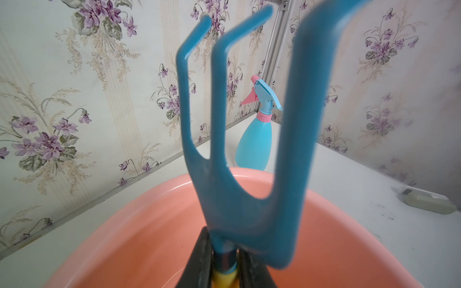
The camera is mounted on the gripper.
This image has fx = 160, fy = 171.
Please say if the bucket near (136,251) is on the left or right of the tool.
left

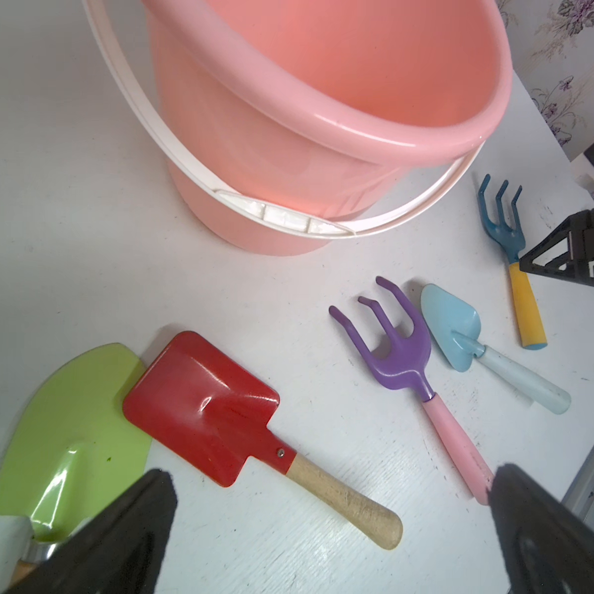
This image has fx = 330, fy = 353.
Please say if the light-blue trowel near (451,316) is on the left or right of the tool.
right

